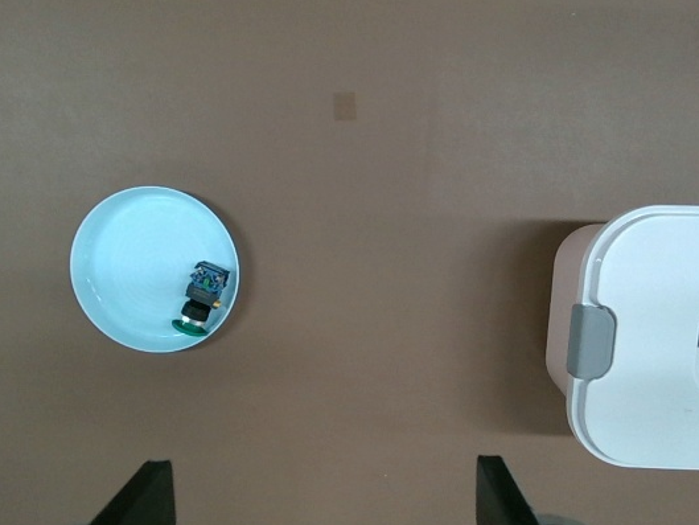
What's the depth to the spot at (23,35)? A rough figure will do.
Answer:
555mm.
What's the depth to the spot at (144,384)? A rough figure will do.
Answer:
601mm.
What's the depth to the spot at (301,136)? A rough figure will do.
Answer:
565mm.
What's the depth to the spot at (333,109)? A rough figure will do.
Answer:
562mm.
What's the depth to the spot at (615,232)? A rough figure will do.
Answer:
425mm.
What's the depth to the spot at (192,32)? A rough figure will do.
Answer:
553mm.
What's the distance from my viewpoint to the spot at (607,210)? A rough figure will do.
Answer:
573mm.
The spot at (192,32) is how far from the spot at (301,136)? A rough figure will do.
Answer:
159mm.
